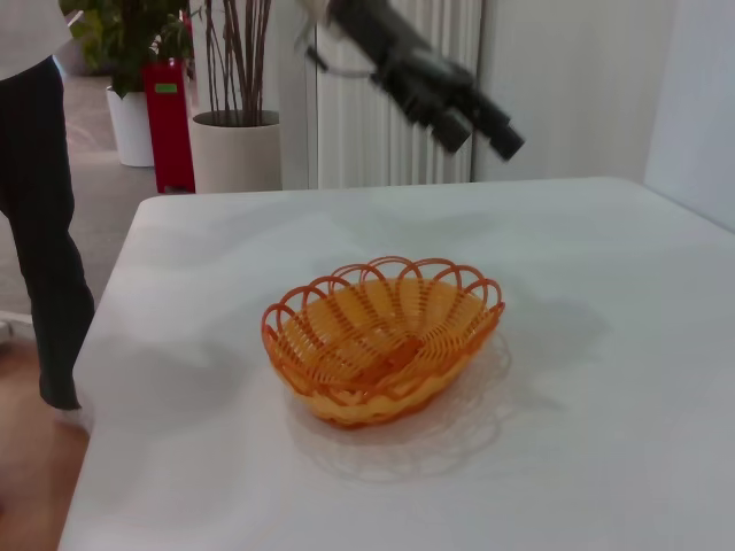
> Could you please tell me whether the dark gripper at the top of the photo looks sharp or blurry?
The dark gripper at the top looks blurry.
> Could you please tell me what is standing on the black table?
The table is white; a woven basket is on it.
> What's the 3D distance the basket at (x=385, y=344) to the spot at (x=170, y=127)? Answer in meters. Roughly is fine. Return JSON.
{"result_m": 2.29}
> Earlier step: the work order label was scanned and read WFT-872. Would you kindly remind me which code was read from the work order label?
The work order label read WFT-872.
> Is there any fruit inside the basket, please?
No, it's empty.
